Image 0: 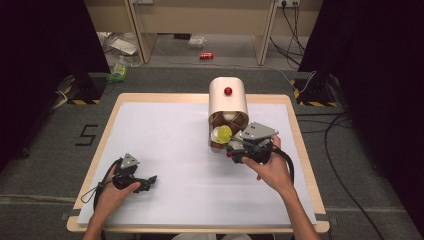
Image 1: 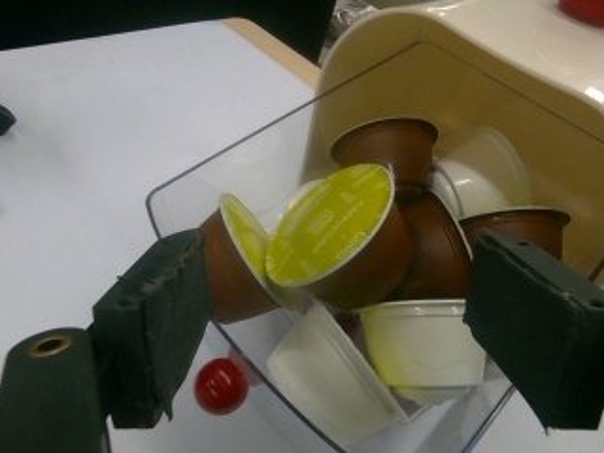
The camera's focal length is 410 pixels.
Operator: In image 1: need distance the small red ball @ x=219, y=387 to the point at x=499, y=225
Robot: 11.7 cm
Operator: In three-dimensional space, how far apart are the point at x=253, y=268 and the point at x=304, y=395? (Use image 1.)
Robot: 4.3 cm
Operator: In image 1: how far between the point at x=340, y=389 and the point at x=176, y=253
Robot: 7.2 cm
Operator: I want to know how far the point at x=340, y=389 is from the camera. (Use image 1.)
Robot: 12.6 cm
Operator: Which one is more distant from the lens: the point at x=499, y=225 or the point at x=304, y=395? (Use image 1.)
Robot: The point at x=499, y=225
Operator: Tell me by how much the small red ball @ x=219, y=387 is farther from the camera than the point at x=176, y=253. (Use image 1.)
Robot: 4.4 cm
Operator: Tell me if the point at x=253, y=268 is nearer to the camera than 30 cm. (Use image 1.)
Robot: Yes
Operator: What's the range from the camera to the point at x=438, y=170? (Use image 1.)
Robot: 19.0 cm
